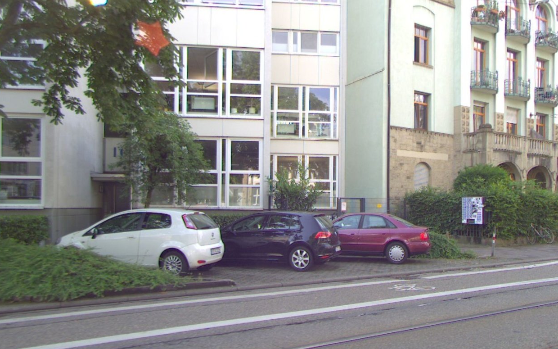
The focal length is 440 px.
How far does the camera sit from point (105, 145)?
19.5m

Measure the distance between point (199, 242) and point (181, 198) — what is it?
9451 millimetres

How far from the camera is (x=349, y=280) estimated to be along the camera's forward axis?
9093mm

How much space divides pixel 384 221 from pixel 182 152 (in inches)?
290

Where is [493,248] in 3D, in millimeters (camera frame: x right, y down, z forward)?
(7507, 2488, 15027)

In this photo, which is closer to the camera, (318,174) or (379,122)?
(379,122)

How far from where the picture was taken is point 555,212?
1888 centimetres

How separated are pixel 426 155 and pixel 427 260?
493 inches

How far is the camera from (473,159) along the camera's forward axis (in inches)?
923

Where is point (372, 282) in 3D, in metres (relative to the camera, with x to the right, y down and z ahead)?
(1.95, 2.14, 8.99)

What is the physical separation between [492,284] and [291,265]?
461 cm

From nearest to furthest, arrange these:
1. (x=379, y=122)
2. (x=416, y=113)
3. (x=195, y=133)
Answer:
(x=195, y=133)
(x=379, y=122)
(x=416, y=113)

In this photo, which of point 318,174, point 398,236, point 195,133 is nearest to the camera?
point 398,236

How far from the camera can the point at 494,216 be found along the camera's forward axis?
16971 mm

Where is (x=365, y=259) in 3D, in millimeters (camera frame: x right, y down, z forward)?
(2469, 2333, 12428)

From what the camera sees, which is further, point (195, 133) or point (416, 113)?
point (416, 113)

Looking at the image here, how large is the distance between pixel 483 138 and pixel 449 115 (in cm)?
246

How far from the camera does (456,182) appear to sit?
1955 cm

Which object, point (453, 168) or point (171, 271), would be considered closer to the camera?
point (171, 271)

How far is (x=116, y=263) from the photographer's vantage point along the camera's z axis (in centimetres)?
821

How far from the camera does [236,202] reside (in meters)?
19.0

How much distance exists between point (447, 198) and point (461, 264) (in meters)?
7.51

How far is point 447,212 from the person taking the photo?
1877 centimetres
